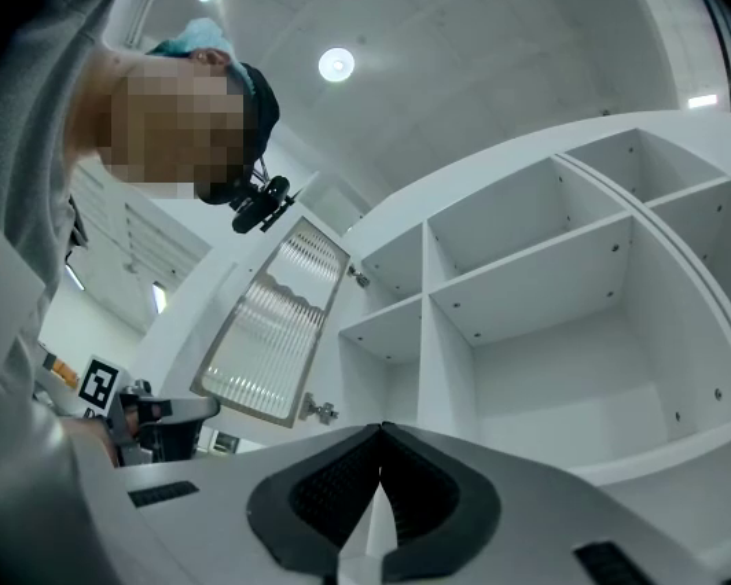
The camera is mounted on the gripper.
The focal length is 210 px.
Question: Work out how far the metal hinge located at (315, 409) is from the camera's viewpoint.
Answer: About 41.5 centimeters from the camera.

